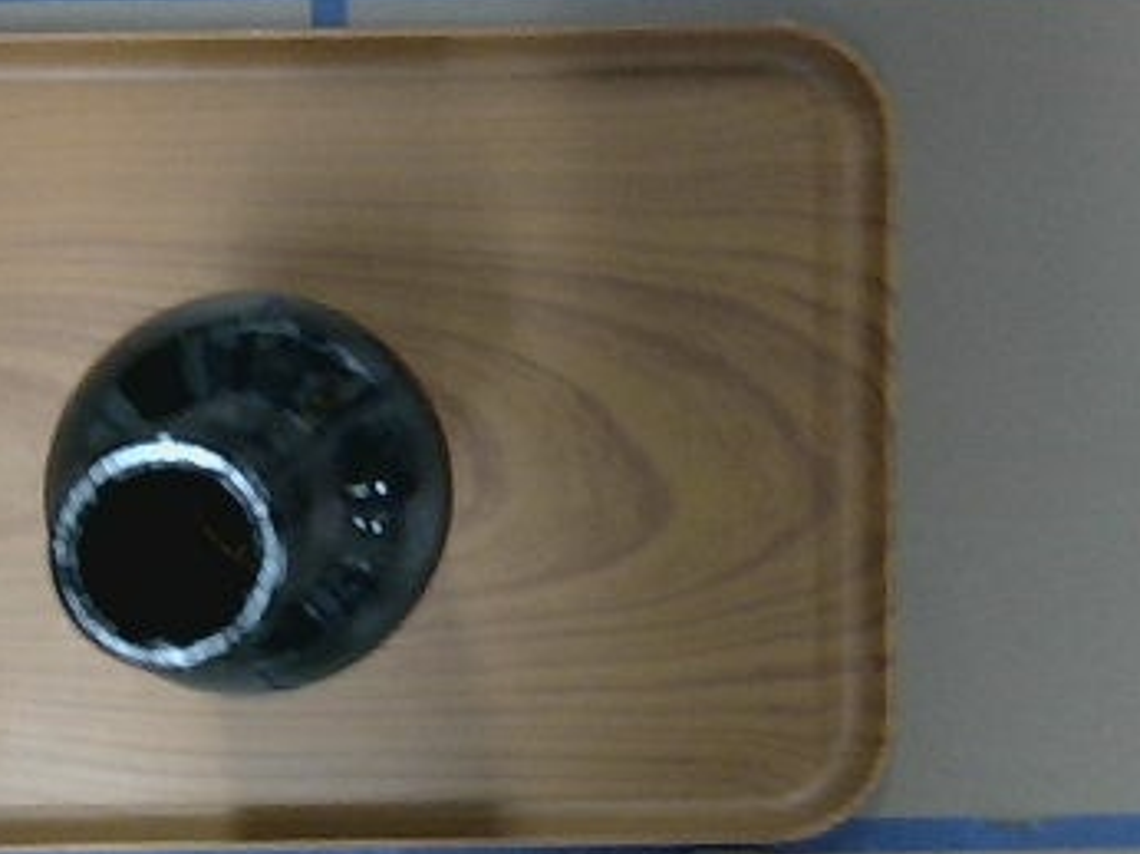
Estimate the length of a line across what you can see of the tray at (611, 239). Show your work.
True size ≈ 22.4 cm
Opposite edges: (319, 34), (326, 841)
Size in pixels = sqrt((326 - 319)^2 + (841 - 34)^2) = 807 px
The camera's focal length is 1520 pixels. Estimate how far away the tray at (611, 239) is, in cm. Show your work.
Depth = focal length * true size / size in pixels = 1520 * 22.4 / 807 = 42.2 cm
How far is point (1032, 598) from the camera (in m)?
0.427
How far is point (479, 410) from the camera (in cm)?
42.2
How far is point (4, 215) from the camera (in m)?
0.419
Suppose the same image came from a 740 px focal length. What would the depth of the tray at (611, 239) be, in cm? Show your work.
Depth = focal length * true size / size in pixels = 740 * 22.4 / 807 = 20.5 cm
